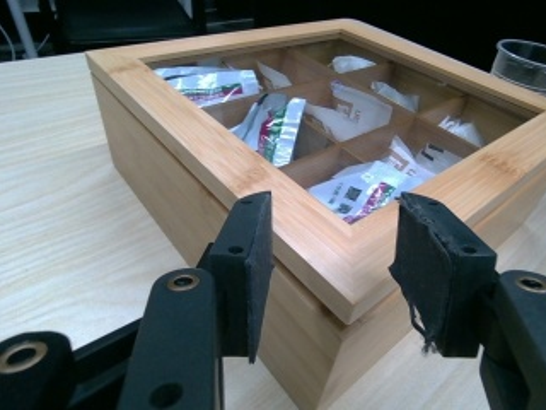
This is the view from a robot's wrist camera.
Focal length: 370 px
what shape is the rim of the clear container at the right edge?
round
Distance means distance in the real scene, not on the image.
what is distance between the spot at pixel column 517, row 64 and the spot at pixel column 427, row 376
A rough figure will do.
approx 27 cm
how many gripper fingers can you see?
There are two gripper fingers in view.
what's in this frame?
A gripper's two black fingers are in front of a wooden box with a clear top and divided compartments holding small packets, on a light wood-grain table.
